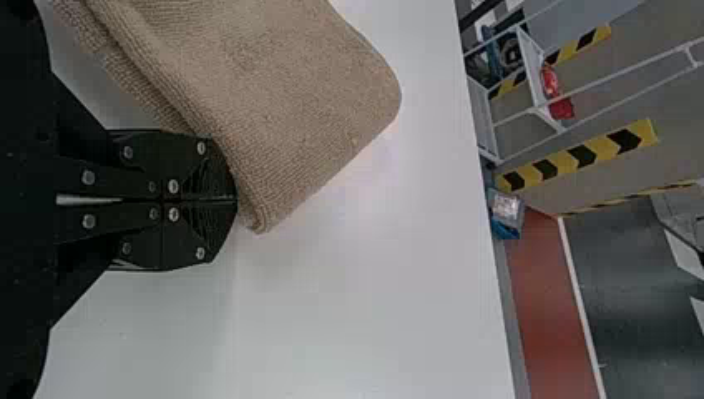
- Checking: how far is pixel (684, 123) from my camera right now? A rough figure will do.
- I'd say 156cm.
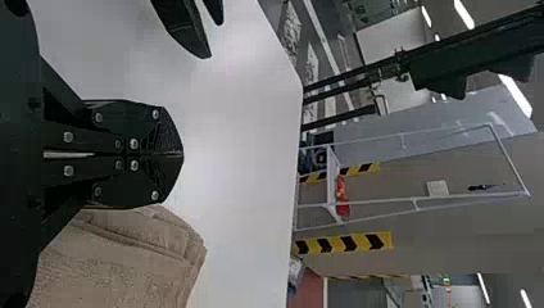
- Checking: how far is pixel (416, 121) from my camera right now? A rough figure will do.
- I'd say 241cm.
